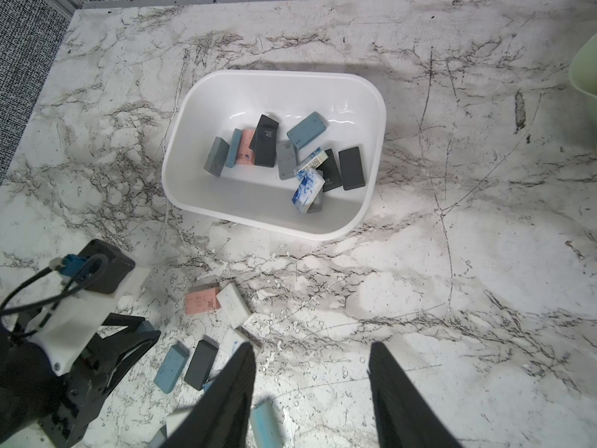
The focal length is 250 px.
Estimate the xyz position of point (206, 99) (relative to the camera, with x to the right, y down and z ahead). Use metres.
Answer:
(-0.116, -0.149, 0.327)

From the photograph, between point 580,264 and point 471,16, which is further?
point 471,16

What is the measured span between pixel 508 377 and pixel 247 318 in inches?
10.64

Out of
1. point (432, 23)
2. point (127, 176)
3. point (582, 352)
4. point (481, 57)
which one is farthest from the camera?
point (127, 176)

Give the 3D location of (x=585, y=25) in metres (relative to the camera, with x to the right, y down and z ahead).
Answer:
(0.316, -0.202, 0.250)

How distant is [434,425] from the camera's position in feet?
0.19

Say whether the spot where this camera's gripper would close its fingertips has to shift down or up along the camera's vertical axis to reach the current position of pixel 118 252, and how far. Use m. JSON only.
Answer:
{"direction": "up", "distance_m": 0.025}

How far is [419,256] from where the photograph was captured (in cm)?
26.4

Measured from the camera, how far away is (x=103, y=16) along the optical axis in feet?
1.69

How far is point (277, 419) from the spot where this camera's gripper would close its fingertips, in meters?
0.24

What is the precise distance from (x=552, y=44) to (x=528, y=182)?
0.15 meters

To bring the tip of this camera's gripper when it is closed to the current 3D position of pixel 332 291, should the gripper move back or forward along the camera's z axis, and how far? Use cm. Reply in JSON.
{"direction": "forward", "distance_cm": 19.0}

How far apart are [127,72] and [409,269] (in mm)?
556

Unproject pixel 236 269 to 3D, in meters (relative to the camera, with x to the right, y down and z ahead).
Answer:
(-0.079, 0.054, 0.329)

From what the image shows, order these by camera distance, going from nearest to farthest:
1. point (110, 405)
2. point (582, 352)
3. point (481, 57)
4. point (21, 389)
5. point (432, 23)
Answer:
point (21, 389) < point (582, 352) < point (481, 57) < point (432, 23) < point (110, 405)

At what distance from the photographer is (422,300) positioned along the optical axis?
0.26 m

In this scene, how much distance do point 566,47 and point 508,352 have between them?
12.19 inches

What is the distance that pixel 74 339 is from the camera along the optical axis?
0.21 metres

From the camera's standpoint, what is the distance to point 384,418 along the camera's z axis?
78 mm

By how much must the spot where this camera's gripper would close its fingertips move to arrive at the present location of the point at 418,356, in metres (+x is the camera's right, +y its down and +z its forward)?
(0.115, 0.076, 0.152)

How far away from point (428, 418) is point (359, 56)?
1.226 feet

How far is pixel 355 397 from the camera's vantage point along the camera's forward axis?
0.26 meters

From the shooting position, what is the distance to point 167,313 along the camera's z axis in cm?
34.9

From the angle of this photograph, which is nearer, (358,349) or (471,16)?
(358,349)

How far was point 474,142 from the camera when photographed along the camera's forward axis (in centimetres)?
26.6

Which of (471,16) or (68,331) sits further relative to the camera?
(471,16)

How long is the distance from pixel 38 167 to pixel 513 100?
2.450 feet
